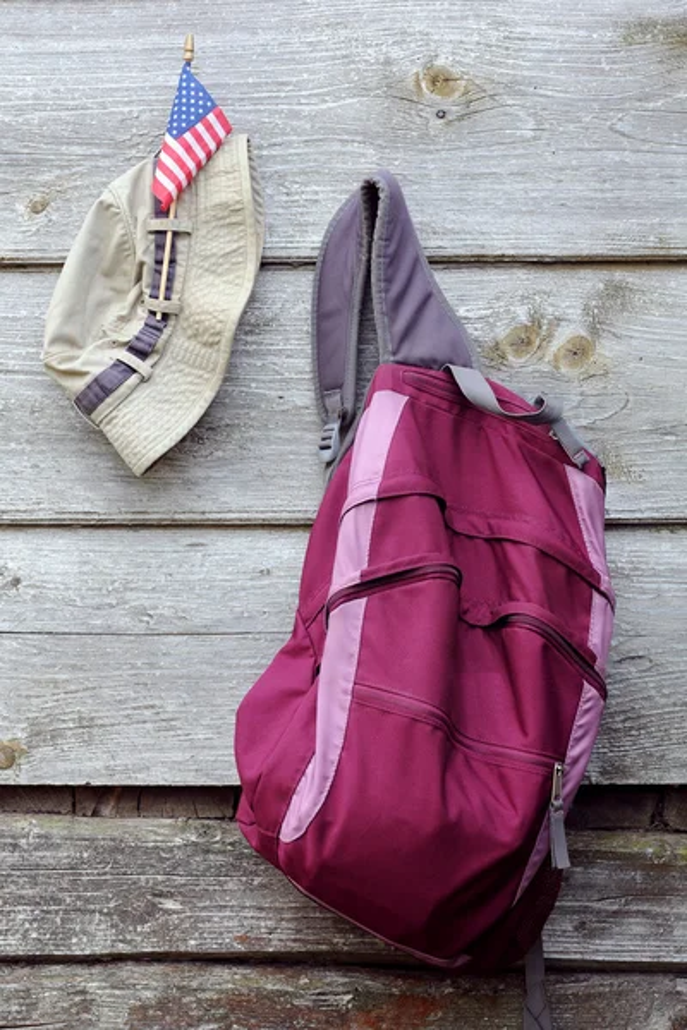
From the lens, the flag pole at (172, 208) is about 51.1 in away.
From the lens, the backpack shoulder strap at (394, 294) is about 50.9 in away.
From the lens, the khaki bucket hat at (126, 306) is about 51.4 in away.
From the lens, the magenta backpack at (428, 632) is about 46.1 in away.
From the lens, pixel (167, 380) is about 51.2 in away.
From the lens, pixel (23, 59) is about 52.8 in away.
